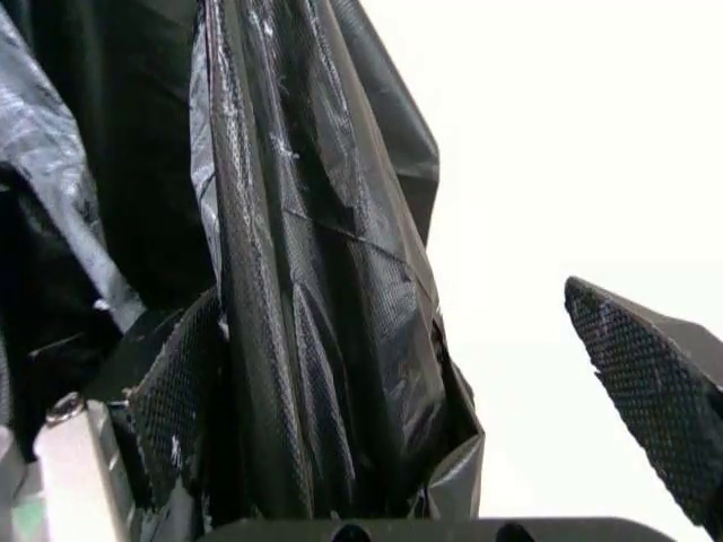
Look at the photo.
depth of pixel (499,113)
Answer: The depth is 17.4 centimetres.
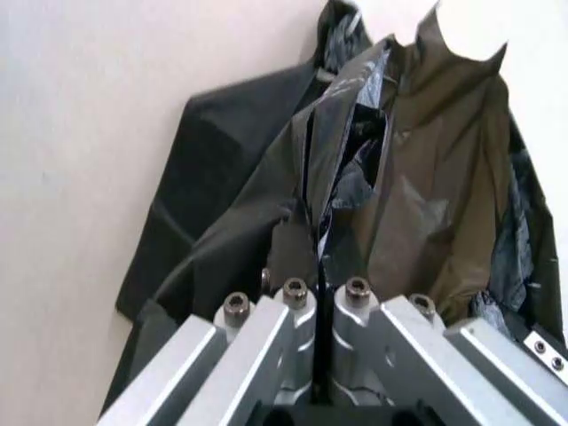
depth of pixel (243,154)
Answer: The depth is 37.3 centimetres.
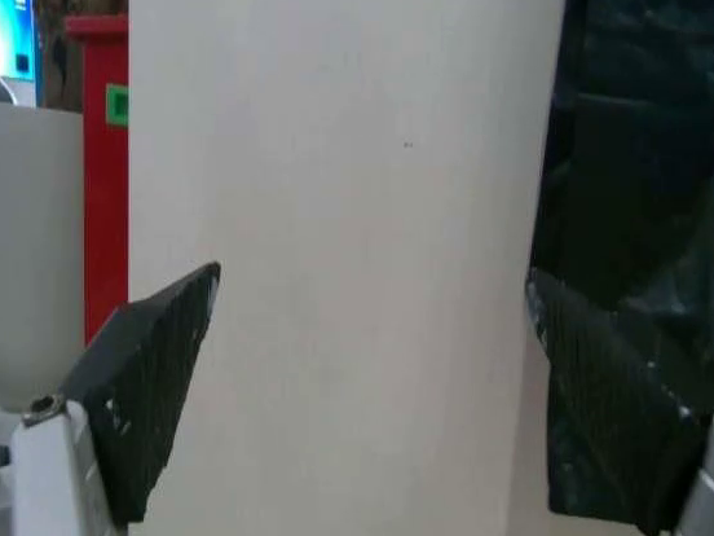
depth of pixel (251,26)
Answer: The depth is 37.9 centimetres.
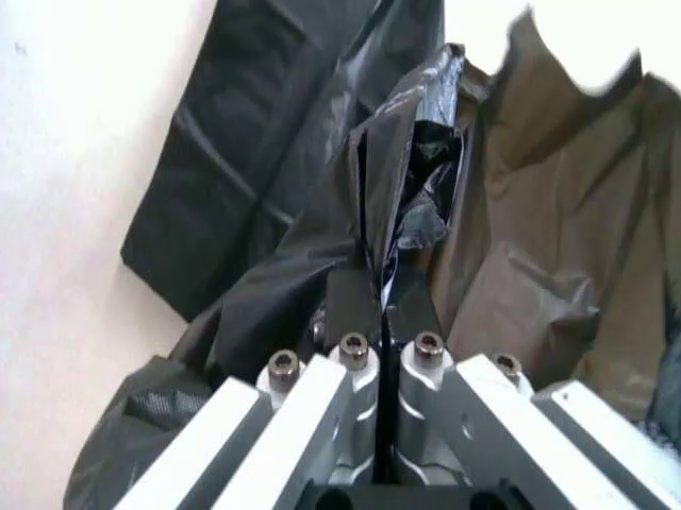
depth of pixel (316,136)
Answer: The depth is 33.0 centimetres.
